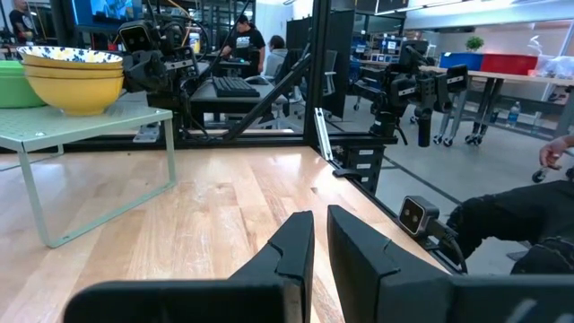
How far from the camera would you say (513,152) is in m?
3.29

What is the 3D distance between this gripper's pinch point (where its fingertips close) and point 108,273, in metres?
0.31

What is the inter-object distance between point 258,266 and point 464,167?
307.6 cm

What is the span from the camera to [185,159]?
2.162ft

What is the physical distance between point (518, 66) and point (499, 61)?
0.15m

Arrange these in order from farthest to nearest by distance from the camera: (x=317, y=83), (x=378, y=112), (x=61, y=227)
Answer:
(x=378, y=112)
(x=317, y=83)
(x=61, y=227)

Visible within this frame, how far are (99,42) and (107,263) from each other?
0.90 metres

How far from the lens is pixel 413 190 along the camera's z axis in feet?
6.87

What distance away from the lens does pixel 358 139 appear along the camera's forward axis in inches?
31.30

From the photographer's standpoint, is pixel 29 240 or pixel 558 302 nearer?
pixel 558 302

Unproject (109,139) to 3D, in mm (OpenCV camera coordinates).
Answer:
(-428, -59, 687)

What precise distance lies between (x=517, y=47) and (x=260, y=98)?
12.052ft

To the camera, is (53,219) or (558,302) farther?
(53,219)

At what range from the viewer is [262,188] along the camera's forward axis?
0.55 meters

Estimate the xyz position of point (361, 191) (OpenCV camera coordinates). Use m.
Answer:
(0.141, 0.053, 0.566)

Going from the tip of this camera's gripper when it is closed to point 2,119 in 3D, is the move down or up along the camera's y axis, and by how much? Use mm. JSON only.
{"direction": "up", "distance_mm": 76}

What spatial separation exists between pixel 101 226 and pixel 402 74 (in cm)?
69.2

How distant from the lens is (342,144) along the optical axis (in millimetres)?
791

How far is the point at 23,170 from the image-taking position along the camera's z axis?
0.31m

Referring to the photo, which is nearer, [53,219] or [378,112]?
[53,219]

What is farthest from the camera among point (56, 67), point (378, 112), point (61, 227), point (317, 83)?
point (378, 112)

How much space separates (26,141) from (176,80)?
0.28 metres

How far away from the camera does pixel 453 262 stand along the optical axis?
378 mm

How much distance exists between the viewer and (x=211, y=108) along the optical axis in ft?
3.21

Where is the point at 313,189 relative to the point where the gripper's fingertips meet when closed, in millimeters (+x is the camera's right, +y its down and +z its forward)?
(36, 30, 450)

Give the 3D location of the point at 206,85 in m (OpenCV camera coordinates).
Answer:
(-0.319, -0.304, 1.119)

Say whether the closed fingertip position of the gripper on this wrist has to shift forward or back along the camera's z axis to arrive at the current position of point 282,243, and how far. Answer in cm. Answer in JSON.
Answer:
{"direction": "back", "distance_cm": 3.5}
